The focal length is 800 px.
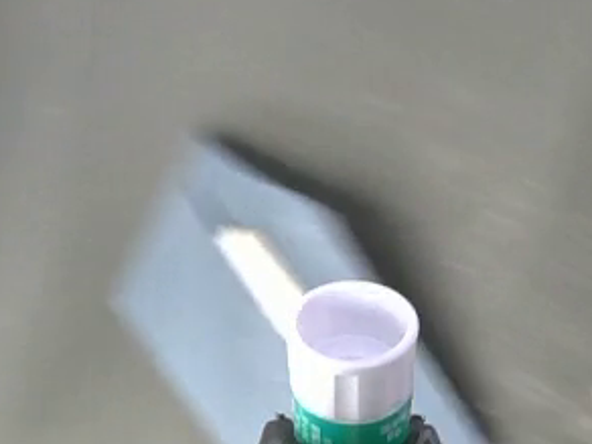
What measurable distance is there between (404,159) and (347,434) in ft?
0.818

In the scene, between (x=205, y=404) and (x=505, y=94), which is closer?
(x=505, y=94)

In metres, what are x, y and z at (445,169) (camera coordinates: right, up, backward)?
(0.064, 0.022, -0.343)

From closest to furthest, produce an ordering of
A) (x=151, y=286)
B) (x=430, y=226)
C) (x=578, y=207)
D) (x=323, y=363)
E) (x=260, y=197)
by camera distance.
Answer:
1. (x=323, y=363)
2. (x=578, y=207)
3. (x=430, y=226)
4. (x=260, y=197)
5. (x=151, y=286)

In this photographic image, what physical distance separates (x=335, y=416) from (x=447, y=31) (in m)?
0.260

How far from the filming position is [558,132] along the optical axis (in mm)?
310

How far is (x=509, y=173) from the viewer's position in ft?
1.057

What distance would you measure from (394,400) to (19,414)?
1.641 ft

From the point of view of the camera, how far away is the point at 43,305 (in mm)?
538

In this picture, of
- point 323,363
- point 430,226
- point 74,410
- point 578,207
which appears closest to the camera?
point 323,363

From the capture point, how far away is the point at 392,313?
118mm

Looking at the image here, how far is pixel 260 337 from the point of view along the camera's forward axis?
40.9cm

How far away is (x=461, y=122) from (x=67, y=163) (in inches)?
10.95

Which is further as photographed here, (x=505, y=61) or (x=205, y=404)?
(x=205, y=404)

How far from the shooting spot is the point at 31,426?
0.548 m

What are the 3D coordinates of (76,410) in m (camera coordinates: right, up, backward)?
(-0.141, -0.122, -0.515)

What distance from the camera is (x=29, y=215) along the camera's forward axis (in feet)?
1.796

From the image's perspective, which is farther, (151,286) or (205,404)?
(151,286)

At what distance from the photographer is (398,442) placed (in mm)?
123

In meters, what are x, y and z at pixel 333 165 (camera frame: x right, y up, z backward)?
(0.018, 0.026, -0.383)

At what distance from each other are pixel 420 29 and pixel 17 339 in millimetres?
358

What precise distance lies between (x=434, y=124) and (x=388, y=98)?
28mm

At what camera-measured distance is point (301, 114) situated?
39.7cm
